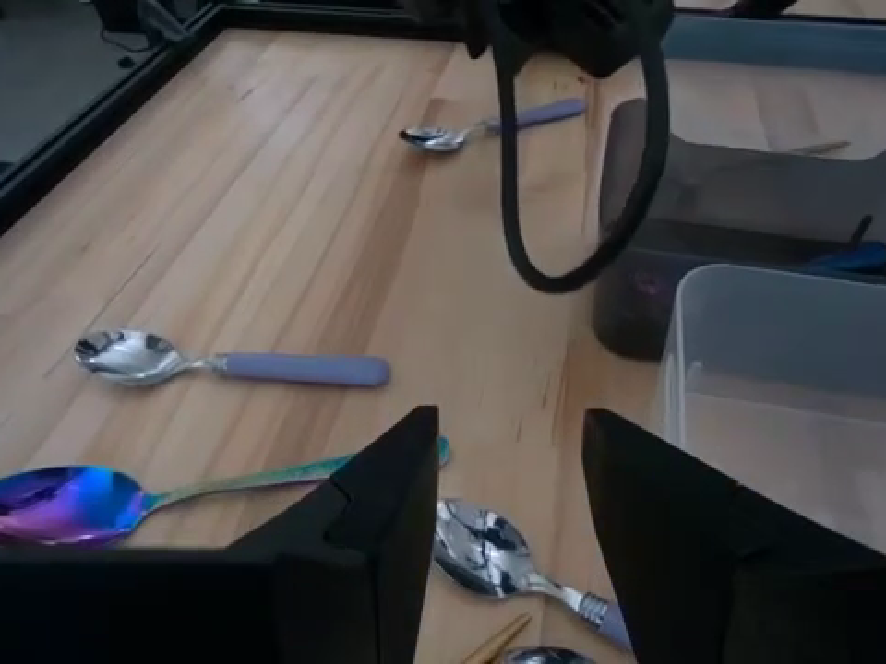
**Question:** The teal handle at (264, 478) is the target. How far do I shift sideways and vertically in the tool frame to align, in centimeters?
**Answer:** left by 10.6 centimeters; down by 10.4 centimeters

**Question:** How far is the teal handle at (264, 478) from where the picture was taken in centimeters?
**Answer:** about 28.2 centimeters

